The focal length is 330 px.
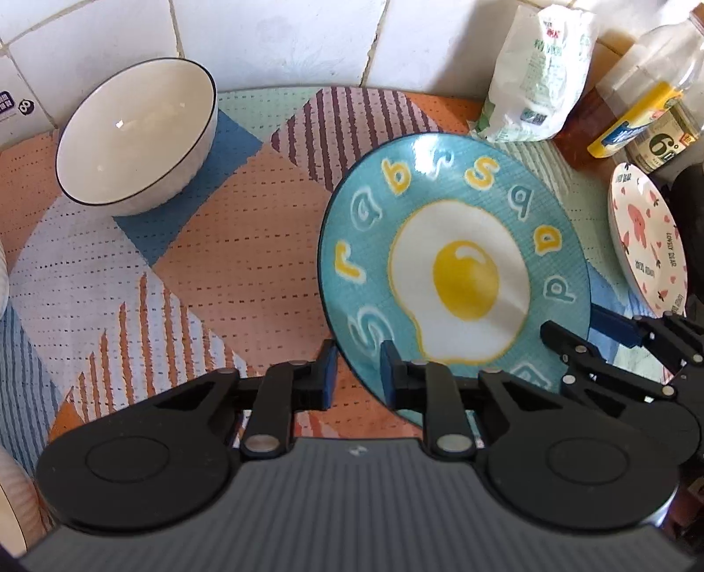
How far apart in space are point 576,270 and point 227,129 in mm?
287

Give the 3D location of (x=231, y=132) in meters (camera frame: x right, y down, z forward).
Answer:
(-0.094, -0.108, 0.222)

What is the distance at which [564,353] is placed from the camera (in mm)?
166

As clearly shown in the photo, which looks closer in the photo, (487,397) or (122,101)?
(487,397)

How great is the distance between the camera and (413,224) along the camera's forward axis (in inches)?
8.38

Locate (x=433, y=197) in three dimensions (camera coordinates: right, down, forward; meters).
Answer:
(0.055, -0.052, 0.219)

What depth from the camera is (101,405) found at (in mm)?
156

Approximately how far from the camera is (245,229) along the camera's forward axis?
206mm

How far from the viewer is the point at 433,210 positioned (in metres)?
0.22

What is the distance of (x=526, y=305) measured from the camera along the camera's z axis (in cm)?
21.2

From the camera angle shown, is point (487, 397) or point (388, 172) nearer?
point (487, 397)

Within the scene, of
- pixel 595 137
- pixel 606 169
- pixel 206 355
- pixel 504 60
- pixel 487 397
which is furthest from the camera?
pixel 606 169

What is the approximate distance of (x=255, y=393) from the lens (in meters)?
0.09

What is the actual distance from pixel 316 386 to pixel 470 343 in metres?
0.14

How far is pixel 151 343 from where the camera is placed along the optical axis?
176 millimetres

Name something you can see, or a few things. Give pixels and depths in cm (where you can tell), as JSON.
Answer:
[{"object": "white bowl", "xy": [137, 132], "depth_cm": 18.1}, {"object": "blue plate", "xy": [458, 282], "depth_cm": 21.1}, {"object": "white plate", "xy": [647, 238]}, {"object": "patterned mat", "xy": [211, 247], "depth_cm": 19.9}]

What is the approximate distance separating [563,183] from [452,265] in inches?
7.31

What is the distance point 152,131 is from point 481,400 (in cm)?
24.9
